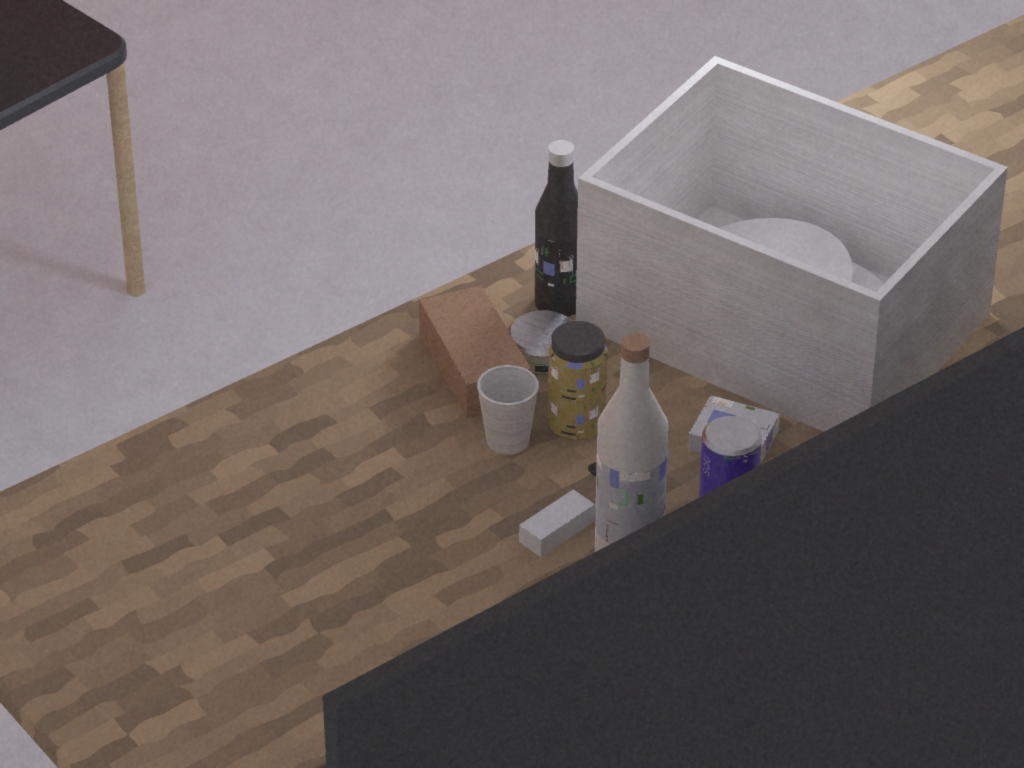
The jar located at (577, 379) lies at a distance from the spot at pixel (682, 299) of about 0.18 m.
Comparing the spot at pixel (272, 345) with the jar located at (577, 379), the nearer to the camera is the jar located at (577, 379).
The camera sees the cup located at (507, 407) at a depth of 3.72 m.
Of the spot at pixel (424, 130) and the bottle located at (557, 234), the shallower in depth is the bottle located at (557, 234).
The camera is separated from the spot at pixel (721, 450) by 3.60 m.
